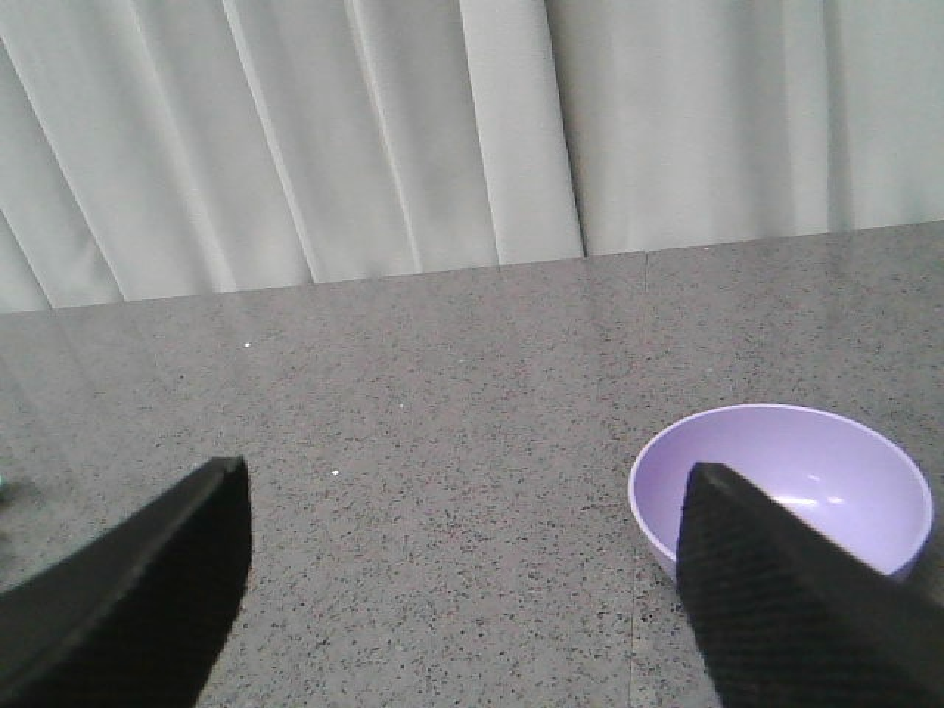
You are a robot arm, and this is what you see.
gripper lateral delta to the bowl: 20 cm right
forward gap from the fingertips along the gripper's axis to the bowl: 24 cm
